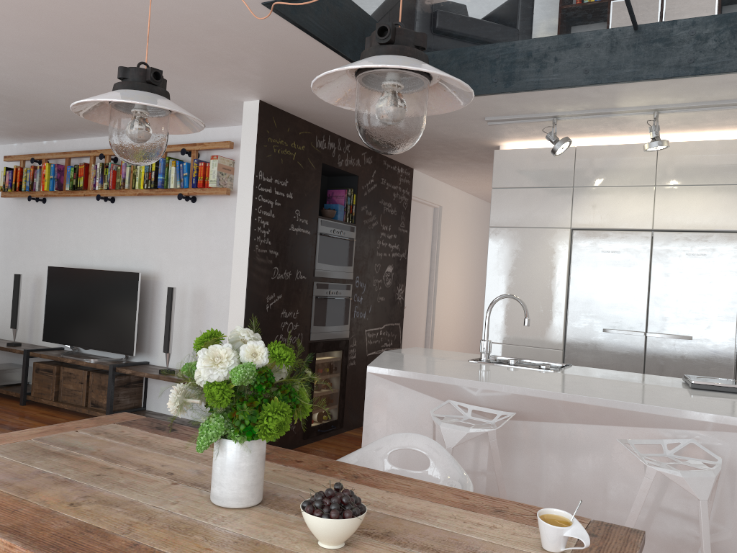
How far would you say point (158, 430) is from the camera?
2.27 meters

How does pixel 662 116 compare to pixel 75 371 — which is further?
pixel 75 371

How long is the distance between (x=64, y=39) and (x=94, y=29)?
0.30 m

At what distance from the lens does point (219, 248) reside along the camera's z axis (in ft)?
17.0

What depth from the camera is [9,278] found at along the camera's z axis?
6.55 meters

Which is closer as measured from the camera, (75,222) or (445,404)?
(445,404)

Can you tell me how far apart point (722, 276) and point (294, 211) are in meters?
3.01

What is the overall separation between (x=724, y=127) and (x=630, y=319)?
1.43m

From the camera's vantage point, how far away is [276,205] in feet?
15.0

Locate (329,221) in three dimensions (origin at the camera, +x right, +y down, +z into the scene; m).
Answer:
(-0.31, -0.45, 5.17)

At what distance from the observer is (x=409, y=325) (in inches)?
269

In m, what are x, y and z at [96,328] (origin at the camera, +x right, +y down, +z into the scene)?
(-2.38, 0.46, 5.58)

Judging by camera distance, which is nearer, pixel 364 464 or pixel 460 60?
pixel 364 464

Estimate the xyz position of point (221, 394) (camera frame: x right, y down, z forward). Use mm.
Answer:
(-355, 285, 1538)

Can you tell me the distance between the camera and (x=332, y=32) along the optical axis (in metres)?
3.25

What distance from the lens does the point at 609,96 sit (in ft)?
12.3

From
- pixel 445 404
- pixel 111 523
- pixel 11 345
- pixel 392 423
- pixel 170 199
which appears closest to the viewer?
pixel 111 523

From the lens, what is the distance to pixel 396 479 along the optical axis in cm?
189

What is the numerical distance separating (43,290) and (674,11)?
19.1 ft

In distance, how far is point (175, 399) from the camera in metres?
1.56

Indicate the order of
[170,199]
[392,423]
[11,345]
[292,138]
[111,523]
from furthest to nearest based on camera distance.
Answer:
[11,345] → [170,199] → [292,138] → [392,423] → [111,523]

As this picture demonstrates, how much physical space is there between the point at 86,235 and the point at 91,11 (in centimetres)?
336

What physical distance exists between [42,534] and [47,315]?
5.12 meters
